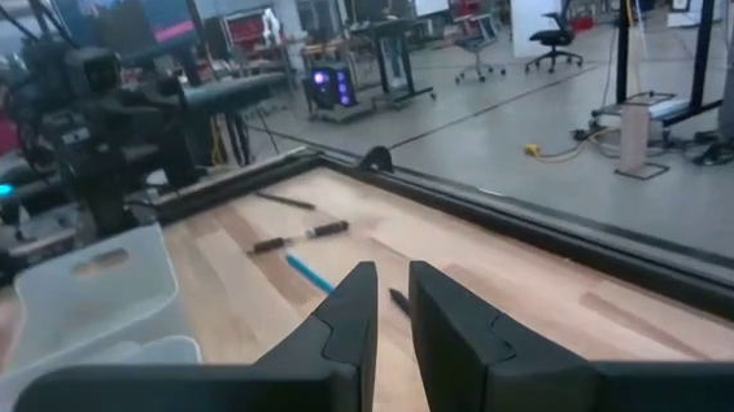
Distance from camera to point <328, 38>: does it exceed 3 meters? Answer: Yes.
need distance point <448, 100> to point <305, 200>
Report lengths in metres. A rough figure will do. Leave out the unit. Answer: 4.5
I want to know how far point <271, 122> is from point <328, 38>. Report lengths in metres. A rough figure will do. Leave out the unit. Answer: 1.4
Which object lies further away from the lens, point <100, 254> or point <271, 122>? Answer: point <271, 122>
Straight-line distance, point <355, 36> to point <305, 220> in metres? A rough figure will do. Leave out the unit. Answer: 5.0
Checking: how far is point <355, 36> from my camera right now in metres? A rough figure will do. Leave out the unit. Answer: 5.2
Point <448, 100> is less than 3.3 meters from camera, true? Answer: No.
Along the viewing direction, how far away is point <305, 200> in metres? A rough figure will do. Leave out the unit. Answer: 0.7
